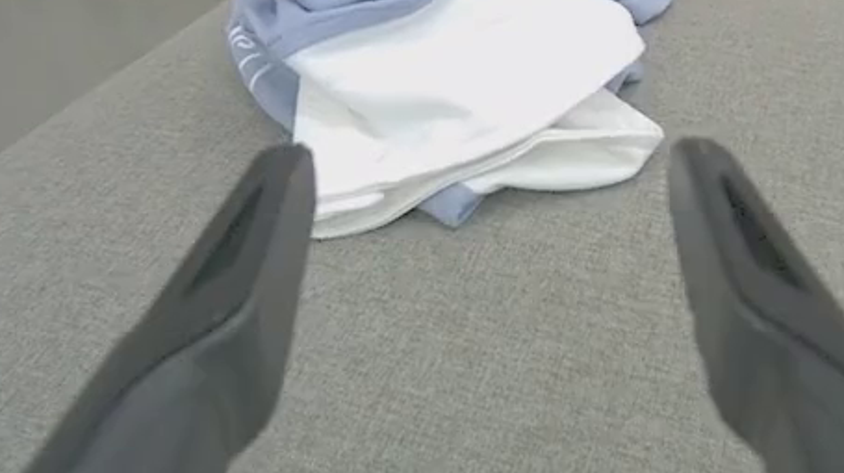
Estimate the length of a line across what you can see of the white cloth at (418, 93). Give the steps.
Real span ≈ 13.1 cm
Edge pixels: (295, 117), (641, 50)
Apparent span = √((641 − 295)² + (117 − 50)²) = 352 px
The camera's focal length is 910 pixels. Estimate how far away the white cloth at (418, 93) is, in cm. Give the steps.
Depth = focal length × real span ÷ apparent span = 910 × 13.1 ÷ 352 = 33.9 cm
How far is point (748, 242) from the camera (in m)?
0.096
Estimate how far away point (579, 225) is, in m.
0.322
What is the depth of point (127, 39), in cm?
118.1
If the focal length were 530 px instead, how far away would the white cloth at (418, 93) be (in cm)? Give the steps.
Depth = focal length × real span ÷ apparent span = 530 × 13.1 ÷ 352 = 19.7 cm
